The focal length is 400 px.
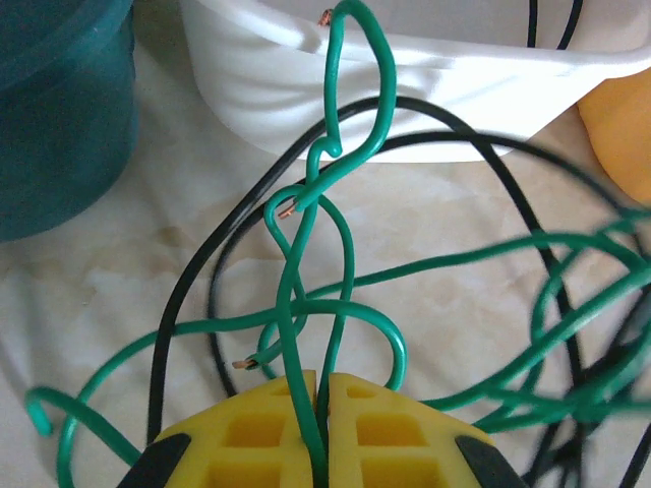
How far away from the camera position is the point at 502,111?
0.403 feet

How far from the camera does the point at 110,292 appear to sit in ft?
0.39

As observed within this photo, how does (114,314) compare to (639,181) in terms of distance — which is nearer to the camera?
(114,314)

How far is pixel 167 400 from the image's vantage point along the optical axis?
0.362ft

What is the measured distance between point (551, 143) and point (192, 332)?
174mm

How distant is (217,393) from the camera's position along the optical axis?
0.11m

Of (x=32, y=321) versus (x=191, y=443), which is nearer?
(x=191, y=443)

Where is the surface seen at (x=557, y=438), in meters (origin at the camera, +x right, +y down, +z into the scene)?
(0.077, 0.062, 0.128)

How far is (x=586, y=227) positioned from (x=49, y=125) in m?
0.19

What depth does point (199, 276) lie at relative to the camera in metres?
0.13

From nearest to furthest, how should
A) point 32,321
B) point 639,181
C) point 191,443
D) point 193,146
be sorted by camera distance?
point 191,443, point 32,321, point 193,146, point 639,181

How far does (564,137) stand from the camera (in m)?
0.19

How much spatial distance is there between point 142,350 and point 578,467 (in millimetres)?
139

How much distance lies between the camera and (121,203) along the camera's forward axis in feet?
0.43

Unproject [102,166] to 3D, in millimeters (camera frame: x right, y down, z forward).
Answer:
(-60, -23, 111)

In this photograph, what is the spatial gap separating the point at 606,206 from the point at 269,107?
154mm

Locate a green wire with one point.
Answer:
(333, 82)

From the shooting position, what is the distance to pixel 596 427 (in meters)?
0.13
